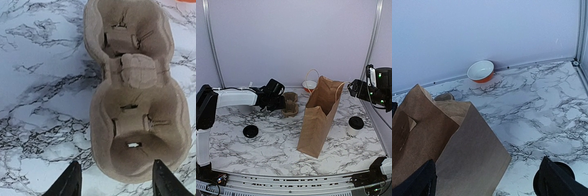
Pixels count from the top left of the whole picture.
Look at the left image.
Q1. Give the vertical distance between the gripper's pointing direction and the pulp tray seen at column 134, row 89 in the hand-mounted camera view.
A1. Up by 1.6 centimeters.

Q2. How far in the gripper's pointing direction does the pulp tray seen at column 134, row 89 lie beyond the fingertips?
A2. 7.7 centimeters.

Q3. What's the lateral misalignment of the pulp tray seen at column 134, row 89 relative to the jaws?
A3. Right by 1.7 centimeters.

